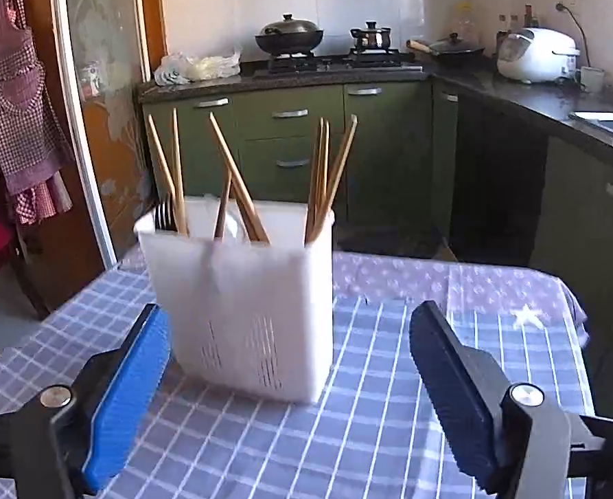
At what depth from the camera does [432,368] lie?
103 millimetres

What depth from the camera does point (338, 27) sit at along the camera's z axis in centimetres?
202.3

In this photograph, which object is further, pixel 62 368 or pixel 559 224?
pixel 559 224

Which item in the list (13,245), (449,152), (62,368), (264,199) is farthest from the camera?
(264,199)

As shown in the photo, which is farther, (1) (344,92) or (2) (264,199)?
(2) (264,199)

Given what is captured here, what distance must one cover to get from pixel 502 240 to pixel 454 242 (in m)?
0.461

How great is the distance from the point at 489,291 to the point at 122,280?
1.521 feet

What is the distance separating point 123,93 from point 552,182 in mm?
1569

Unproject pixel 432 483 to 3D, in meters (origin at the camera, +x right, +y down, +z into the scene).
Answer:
(0.093, 0.172, 0.266)

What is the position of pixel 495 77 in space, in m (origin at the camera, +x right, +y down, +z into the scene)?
(0.759, -0.660, 1.457)

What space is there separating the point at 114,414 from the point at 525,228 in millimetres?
1227

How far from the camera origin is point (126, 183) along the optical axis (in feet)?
5.136

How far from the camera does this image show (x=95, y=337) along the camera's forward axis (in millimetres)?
429

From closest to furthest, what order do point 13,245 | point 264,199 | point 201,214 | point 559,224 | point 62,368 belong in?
point 201,214 → point 62,368 → point 559,224 → point 13,245 → point 264,199

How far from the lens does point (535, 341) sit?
0.380m

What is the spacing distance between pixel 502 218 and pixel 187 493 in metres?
1.241

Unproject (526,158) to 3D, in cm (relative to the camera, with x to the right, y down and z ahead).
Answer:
(60.9, -23.5, 103.1)

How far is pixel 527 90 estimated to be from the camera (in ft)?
3.986

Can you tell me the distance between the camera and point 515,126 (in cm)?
106.2

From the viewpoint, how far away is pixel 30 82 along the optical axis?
1.021m

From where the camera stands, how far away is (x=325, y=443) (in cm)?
30.8

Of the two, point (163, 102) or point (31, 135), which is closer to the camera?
point (31, 135)

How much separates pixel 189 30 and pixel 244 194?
6.786 feet
